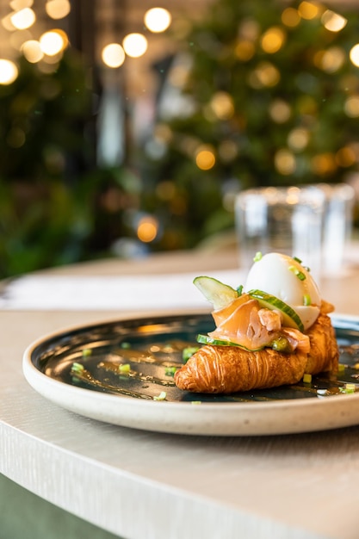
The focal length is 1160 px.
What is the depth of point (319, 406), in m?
0.79
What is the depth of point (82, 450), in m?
0.80
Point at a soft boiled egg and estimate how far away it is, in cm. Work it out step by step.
Location: (287, 284)
Opposite edges: (256, 261), (319, 310)
Span in pixels = √((319 − 256)² + (310 − 261)²) = 80 px
True span ≈ 6.6 cm
Distance from the camera = focal length × true span ÷ span in pixels = 1160 × 6.6 ÷ 80 = 95.7 cm
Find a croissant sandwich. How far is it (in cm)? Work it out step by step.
Location: (263, 331)
Opposite edges: (180, 387), (318, 293)
Span in pixels = √((318 − 180)² + (387 − 293)²) = 167 px
True span ≈ 12.8 cm
Distance from the camera = focal length × true span ÷ span in pixels = 1160 × 12.8 ÷ 167 = 88.9 cm
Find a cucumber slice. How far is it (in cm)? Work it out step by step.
Location: (223, 343)
Opposite edges: (197, 337), (262, 349)
Span in pixels = √((262 − 197)² + (349 − 337)²) = 66 px
True span ≈ 4.9 cm
Distance from the camera = focal length × true span ÷ span in pixels = 1160 × 4.9 ÷ 66 = 86.1 cm
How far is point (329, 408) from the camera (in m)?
0.79
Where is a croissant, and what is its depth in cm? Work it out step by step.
Location: (259, 363)
Opposite edges: (175, 381), (337, 348)
Span in pixels = √((337 − 175)² + (381 − 348)²) = 165 px
True span ≈ 12.3 cm
Distance from the camera = focal length × true span ÷ span in pixels = 1160 × 12.3 ÷ 165 = 86.5 cm
